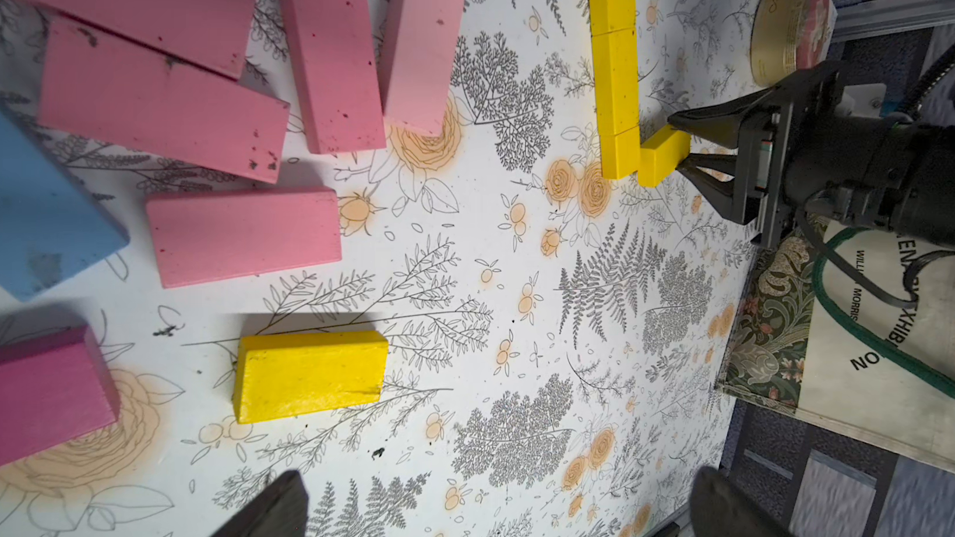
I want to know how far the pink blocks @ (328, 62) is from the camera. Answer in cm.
14.9cm.

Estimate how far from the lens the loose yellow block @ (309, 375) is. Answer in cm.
17.0cm.

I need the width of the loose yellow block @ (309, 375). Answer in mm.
33mm.

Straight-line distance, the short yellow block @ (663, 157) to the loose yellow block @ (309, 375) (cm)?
28.7cm.

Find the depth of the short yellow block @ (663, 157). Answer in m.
0.313m.

